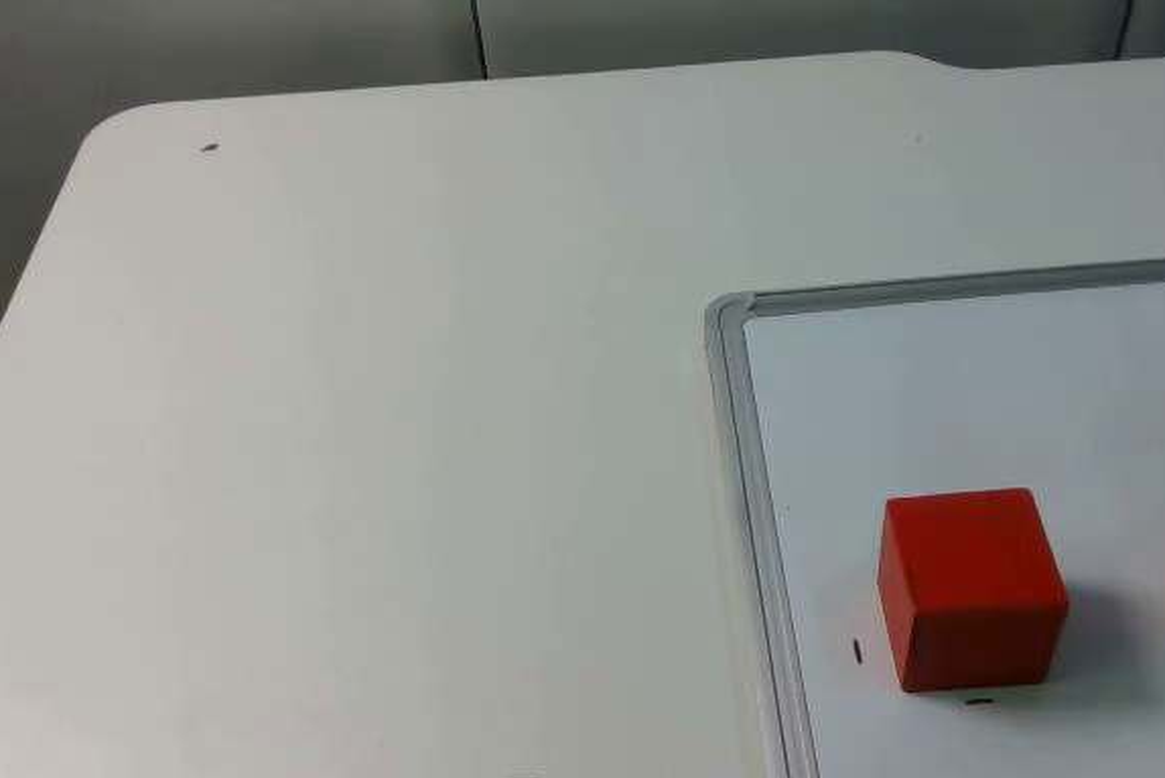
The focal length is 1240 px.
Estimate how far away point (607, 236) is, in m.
0.646
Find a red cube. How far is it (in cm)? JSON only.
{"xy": [969, 584], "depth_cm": 41.0}
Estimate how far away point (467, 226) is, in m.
0.660
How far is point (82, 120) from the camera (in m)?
0.819
